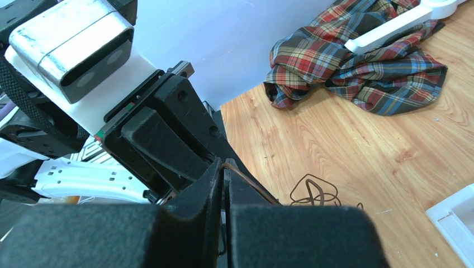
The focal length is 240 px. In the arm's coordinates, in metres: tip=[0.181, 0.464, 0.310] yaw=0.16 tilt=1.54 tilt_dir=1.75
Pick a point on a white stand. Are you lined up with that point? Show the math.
White stand: at (451, 214)
Going straight down, the gripper lands at: (318, 255)
Error right in the image ≈ 0.167 m
Error up in the image ≈ 0.020 m
Image right, in the arm's axes = (cos(yaw), sin(yaw)) = (cos(0.16), sin(0.16)) = (0.987, 0.159)
Image up, in the arm's axes = (-sin(yaw), cos(yaw)) = (-0.159, 0.987)
Move = error right × image right + error up × image up = 0.167 × (0.987, 0.159) + 0.020 × (-0.159, 0.987) = (0.162, 0.046) m
Goal = tip + move = (0.181, 0.464) + (0.162, 0.046) = (0.343, 0.510) m
Length of the move = √(0.162² + 0.046²) = 0.168 m
Lined up (within 0.02 m)? 0.168 ≥ 0.02, so no
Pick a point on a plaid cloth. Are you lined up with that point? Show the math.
Plaid cloth: at (389, 79)
Going straight down, the gripper lands at: (318, 255)
Error right in the image ≈ 0.188 m
Error up in the image ≈ 0.263 m
Image right, in the arm's axes = (cos(yaw), sin(yaw)) = (cos(0.16), sin(0.16)) = (0.987, 0.159)
Image up, in the arm's axes = (-sin(yaw), cos(yaw)) = (-0.159, 0.987)
Move = error right × image right + error up × image up = 0.188 × (0.987, 0.159) + 0.263 × (-0.159, 0.987) = (0.144, 0.289) m
Goal = tip + move = (0.181, 0.464) + (0.144, 0.289) = (0.325, 0.753) m
Length of the move = √(0.144² + 0.289²) = 0.323 m
Lined up (within 0.02 m)? 0.323 ≥ 0.02, so no
